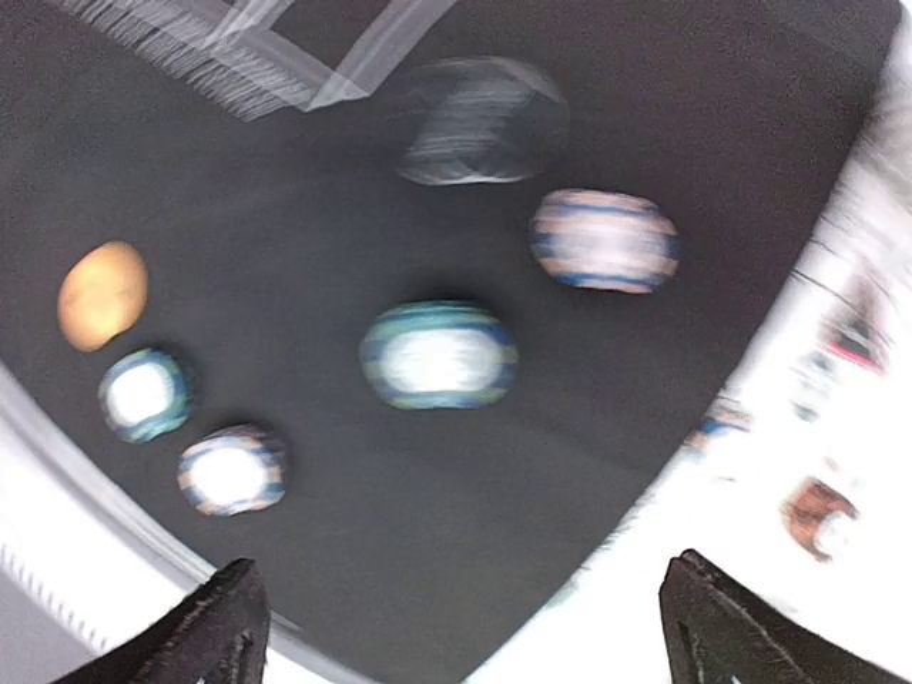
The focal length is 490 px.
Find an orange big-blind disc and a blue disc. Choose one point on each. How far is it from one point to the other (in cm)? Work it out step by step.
Orange big-blind disc: pixel (106, 288), depth ≈ 21.3 cm
Blue disc: pixel (432, 355), depth ≈ 19.6 cm
Offset in the image plane ≈ 18.2 cm
Depth offset = 21.3 - 19.6 = 1.7 cm
Total distance = √(offset in the image plane² + depth offset²) = √(18.2² + 1.7²) = 18.3 cm
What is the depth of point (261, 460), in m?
0.212
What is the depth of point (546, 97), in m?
0.206
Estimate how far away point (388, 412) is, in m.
0.226
